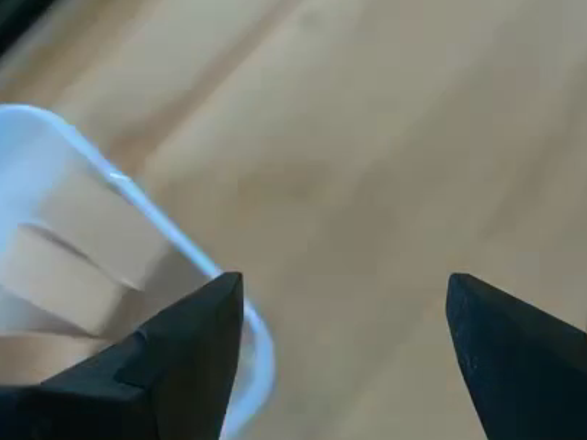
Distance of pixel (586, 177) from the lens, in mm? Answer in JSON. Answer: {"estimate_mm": 242}
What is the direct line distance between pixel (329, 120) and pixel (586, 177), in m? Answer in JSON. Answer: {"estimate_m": 0.140}
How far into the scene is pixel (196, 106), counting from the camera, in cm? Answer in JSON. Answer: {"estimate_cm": 25.0}
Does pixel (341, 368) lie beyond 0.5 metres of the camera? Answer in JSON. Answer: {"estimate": false}
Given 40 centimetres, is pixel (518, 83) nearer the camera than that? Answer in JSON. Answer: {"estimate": true}
